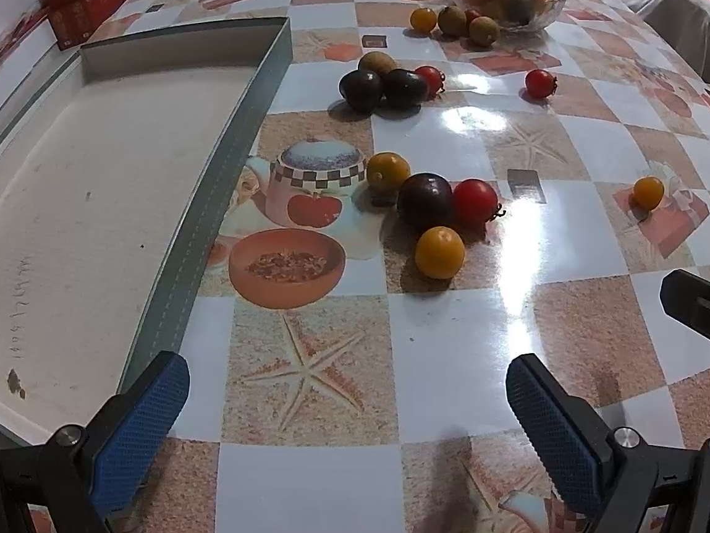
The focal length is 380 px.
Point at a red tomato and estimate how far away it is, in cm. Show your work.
Pixel: (475, 201)
Endpoints: (475, 178), (478, 225)
Span in the image = √((478 − 475)² + (225 − 178)²) = 47 px
True span ≈ 2.2 cm
Depth = focal length × true span ÷ span in the image = 380 × 2.2 ÷ 47 = 17.8 cm
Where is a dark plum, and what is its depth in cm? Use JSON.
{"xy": [424, 200], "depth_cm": 16.4}
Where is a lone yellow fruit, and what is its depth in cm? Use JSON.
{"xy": [648, 192], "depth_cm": 17.4}
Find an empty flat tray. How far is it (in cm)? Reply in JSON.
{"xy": [52, 219], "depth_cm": 18.1}
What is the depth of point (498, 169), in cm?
19.9
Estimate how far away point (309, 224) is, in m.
0.182
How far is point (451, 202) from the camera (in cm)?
16.7
